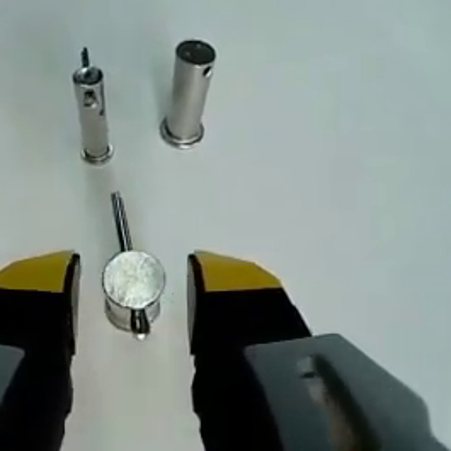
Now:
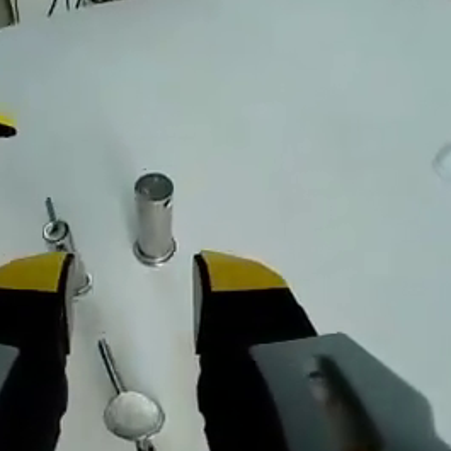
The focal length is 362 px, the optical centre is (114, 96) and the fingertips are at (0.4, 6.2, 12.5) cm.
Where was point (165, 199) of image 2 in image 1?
[206, 65]
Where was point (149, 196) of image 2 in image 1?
[190, 60]
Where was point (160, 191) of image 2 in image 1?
[202, 56]
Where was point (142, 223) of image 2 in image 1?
[174, 100]
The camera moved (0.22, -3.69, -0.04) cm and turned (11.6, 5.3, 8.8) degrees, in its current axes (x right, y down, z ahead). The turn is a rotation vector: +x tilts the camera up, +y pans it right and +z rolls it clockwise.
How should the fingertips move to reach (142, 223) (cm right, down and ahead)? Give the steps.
Match in image 1: (174, 100)
Lens distortion: too large to triangulate
Depth ≈ 18.8 cm
Right of the camera ≈ 1.5 cm
Down from the camera ≈ 6.9 cm
Offset = (right, down, depth) − fingertips = (1.5, 6.9, 18.8) − (0.4, 6.2, 12.5) = (1.1, 0.7, 6.3) cm
Between the fingers? no
